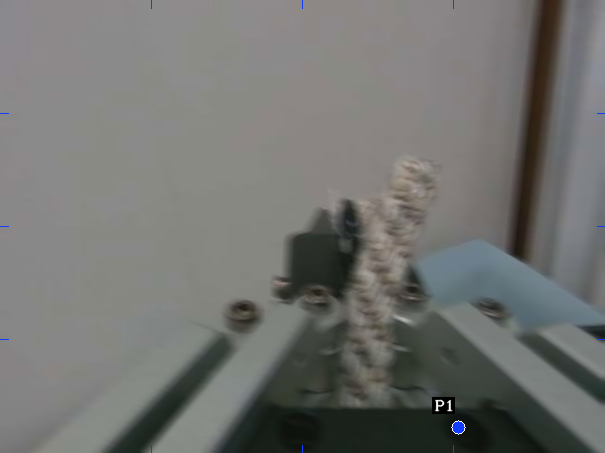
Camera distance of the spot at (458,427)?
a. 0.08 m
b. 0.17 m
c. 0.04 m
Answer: a
